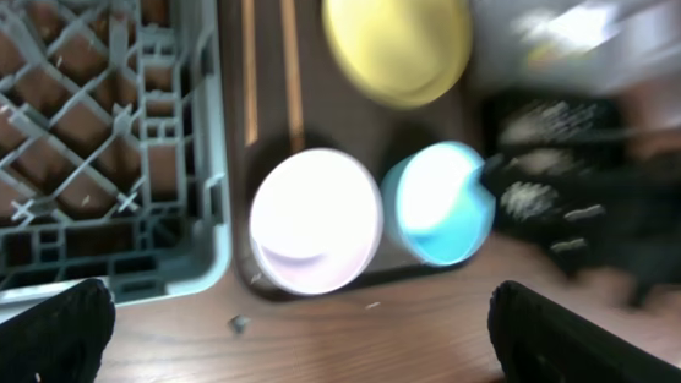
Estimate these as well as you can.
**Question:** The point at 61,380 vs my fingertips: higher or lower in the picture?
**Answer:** The point at 61,380 is lower in the picture.

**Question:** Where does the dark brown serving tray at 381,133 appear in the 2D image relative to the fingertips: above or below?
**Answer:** The dark brown serving tray at 381,133 appears above the fingertips in the 2D image.

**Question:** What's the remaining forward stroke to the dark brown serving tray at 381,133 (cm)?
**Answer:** I'd say 32 cm.

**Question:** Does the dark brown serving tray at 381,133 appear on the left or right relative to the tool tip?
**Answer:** Right for the dark brown serving tray at 381,133.

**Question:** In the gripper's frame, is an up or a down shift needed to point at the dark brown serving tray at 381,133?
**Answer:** Move down.

